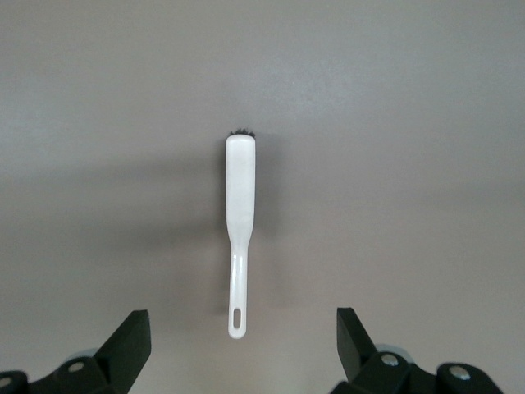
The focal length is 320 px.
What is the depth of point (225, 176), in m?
0.441
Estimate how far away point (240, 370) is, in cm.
55.4
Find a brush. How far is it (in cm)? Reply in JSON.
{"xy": [241, 139], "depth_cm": 41.5}
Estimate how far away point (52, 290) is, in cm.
50.9
